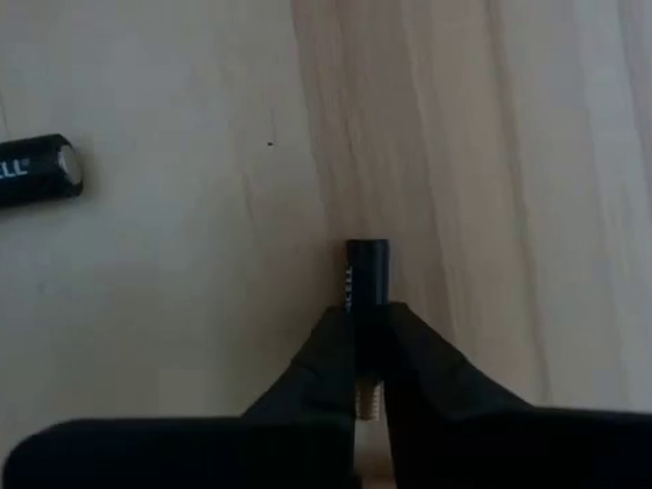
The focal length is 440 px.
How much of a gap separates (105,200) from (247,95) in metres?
0.041

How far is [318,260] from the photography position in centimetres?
10.6

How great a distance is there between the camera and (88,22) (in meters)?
0.097

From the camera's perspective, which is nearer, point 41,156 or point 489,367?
point 41,156

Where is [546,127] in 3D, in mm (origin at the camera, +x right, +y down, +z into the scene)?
(56, -30, 113)

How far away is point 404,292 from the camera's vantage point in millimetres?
110

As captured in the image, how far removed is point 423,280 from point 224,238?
0.050m

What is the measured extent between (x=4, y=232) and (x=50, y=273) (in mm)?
13

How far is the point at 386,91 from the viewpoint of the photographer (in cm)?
10.7

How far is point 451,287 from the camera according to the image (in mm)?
112

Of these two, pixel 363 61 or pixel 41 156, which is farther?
pixel 363 61

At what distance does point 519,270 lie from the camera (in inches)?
4.48

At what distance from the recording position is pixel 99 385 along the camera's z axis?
0.101 m

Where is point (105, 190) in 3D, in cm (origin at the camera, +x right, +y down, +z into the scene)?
(-5.0, -1.2, 9.9)

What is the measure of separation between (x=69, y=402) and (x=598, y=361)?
0.133 m

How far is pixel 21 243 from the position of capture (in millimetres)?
97

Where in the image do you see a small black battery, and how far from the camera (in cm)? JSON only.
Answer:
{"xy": [367, 279], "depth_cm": 10.2}
